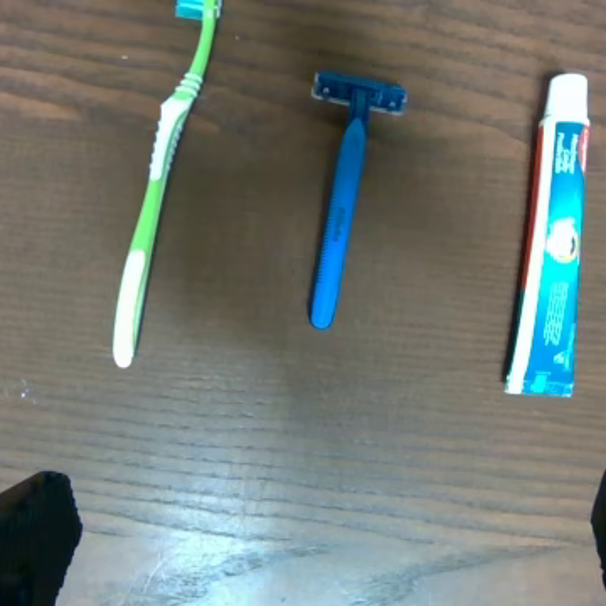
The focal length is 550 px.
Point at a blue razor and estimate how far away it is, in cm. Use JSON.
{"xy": [361, 93], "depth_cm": 24.2}
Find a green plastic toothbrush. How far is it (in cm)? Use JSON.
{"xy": [128, 322], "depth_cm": 22.8}
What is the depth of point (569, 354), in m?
0.25
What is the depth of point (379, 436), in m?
0.25
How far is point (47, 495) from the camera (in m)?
0.09
